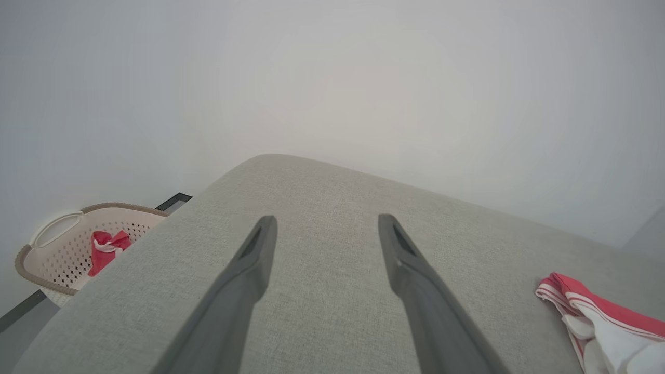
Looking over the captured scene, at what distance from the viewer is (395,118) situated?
60.2 cm

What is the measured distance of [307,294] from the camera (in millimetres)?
248

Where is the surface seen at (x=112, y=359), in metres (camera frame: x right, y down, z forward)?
(-0.170, 0.140, 0.187)

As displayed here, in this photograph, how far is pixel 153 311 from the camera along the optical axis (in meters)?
0.22

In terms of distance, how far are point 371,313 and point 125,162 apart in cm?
73.5

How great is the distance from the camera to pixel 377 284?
0.26 m

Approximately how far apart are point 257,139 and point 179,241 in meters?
0.46

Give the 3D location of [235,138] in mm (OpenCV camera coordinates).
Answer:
(-272, -114, 722)

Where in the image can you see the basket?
(62, 250)

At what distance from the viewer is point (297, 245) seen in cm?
29.5

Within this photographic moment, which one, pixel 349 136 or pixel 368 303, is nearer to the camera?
pixel 368 303

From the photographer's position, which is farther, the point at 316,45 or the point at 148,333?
the point at 316,45

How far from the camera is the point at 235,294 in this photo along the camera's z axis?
69mm

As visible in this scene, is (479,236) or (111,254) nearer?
(479,236)

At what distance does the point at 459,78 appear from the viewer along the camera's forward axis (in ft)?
1.75

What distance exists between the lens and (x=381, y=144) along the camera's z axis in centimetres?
64.0

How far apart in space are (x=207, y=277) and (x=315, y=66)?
494 mm

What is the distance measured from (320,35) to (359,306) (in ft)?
1.75
